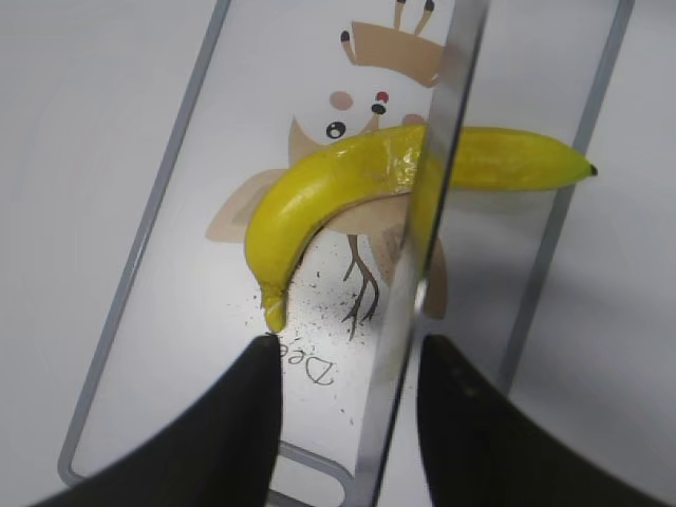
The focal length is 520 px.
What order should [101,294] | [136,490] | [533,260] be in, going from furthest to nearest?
[101,294], [533,260], [136,490]

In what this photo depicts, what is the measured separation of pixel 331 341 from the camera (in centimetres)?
28.7

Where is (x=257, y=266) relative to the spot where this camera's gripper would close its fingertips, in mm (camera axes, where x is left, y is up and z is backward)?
(46, 17, -150)

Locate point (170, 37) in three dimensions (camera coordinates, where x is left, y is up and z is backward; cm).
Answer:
(9.9, 11.6, -30.3)

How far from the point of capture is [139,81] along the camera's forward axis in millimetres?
304

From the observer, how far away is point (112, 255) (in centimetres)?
30.3

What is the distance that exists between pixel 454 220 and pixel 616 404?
131mm

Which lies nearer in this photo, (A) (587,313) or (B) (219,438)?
(B) (219,438)

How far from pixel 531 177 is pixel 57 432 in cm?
29.9

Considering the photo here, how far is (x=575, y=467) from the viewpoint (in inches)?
2.76

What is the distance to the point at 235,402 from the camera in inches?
3.42

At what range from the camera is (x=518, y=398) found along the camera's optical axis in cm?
28.5

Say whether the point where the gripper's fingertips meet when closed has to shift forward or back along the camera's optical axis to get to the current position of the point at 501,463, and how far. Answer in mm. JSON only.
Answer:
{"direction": "back", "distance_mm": 49}

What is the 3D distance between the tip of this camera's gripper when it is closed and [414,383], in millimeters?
174

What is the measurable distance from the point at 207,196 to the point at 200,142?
0.104 feet

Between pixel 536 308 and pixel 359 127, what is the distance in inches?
5.45

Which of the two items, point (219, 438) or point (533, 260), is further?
point (533, 260)

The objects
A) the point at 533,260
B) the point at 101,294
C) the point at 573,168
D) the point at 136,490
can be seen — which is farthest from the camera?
the point at 101,294

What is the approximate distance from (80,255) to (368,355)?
0.18 meters

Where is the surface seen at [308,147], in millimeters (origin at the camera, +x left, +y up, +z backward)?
(18, 51, -292)

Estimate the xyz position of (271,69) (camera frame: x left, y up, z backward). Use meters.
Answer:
(0.039, 0.095, -0.294)

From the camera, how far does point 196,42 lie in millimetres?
301

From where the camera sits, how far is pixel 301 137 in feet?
0.96

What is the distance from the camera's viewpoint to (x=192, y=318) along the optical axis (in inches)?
11.62

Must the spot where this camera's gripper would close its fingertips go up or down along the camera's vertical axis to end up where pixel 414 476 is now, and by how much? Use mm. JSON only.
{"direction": "down", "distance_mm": 97}

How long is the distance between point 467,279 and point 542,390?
73 millimetres

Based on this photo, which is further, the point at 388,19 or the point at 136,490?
the point at 388,19
